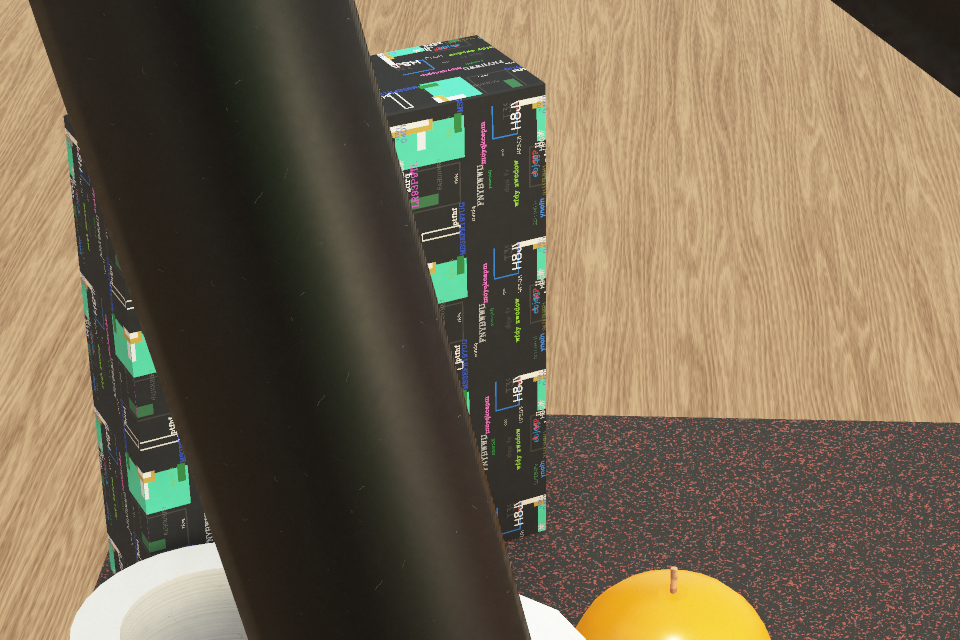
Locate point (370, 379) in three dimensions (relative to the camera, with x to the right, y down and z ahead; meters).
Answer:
(-0.026, 0.014, 0.563)

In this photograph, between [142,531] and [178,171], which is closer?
[178,171]

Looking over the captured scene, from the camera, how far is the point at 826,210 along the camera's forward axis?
272.5 centimetres

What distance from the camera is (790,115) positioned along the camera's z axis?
2976 mm

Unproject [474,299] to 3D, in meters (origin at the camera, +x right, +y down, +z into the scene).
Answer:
(-0.002, -0.008, 0.940)

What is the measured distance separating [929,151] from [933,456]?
1.863m

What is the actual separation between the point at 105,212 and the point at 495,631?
150 mm

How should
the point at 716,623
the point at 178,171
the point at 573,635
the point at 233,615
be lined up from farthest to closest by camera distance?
the point at 233,615 → the point at 716,623 → the point at 573,635 → the point at 178,171

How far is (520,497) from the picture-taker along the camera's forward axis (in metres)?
0.994

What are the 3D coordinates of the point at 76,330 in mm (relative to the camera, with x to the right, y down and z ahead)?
(-428, 11, 2487)

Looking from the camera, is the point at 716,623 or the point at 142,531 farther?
the point at 142,531

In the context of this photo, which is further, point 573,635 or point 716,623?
point 716,623

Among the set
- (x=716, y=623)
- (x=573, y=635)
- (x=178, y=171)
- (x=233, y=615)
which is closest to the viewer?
(x=178, y=171)

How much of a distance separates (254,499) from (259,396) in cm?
3.0

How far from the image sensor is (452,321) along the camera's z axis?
94.0 centimetres

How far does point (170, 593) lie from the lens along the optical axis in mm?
898

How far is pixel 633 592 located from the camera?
84.7 centimetres

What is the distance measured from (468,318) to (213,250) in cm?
40.6

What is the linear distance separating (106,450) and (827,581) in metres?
0.301

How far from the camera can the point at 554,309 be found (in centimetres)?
251.5

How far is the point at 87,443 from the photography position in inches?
89.74

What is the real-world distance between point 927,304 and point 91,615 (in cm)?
175.8

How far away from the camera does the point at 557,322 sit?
248.8cm
